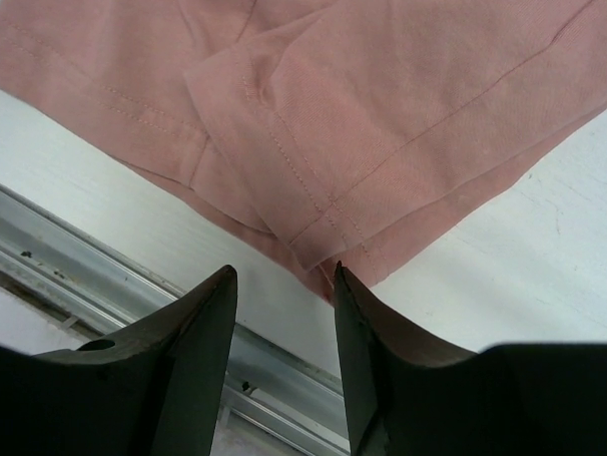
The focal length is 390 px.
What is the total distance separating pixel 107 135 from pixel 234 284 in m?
0.087

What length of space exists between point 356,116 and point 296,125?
0.023 m

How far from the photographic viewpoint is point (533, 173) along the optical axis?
0.543 ft

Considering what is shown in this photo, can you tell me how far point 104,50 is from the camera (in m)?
0.160

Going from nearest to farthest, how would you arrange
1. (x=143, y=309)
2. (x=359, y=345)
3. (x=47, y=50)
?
1. (x=359, y=345)
2. (x=47, y=50)
3. (x=143, y=309)

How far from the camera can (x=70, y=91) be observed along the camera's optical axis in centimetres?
16.5

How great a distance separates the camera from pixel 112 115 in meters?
0.164

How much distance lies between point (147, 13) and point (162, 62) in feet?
0.063

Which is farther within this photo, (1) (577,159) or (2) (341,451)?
(2) (341,451)

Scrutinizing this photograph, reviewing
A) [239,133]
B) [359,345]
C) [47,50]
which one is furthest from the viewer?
[47,50]

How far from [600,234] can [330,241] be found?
0.121 meters

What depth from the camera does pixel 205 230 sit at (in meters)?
0.179

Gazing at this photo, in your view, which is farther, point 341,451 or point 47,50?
point 341,451

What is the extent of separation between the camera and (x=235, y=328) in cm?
19.1

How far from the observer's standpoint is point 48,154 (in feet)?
0.577

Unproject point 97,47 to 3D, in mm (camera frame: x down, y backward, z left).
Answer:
(-74, -160, 85)

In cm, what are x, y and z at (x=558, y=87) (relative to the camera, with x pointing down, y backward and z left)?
(-4.9, -13.6, -8.9)

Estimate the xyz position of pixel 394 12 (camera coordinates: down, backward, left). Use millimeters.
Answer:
(-72, -130, -30)

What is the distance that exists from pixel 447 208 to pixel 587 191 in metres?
0.060

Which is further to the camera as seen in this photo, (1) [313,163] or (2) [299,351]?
(2) [299,351]

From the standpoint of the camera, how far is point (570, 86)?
13.6cm

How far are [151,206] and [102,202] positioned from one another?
23 millimetres

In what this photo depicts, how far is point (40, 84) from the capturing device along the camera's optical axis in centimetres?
16.5
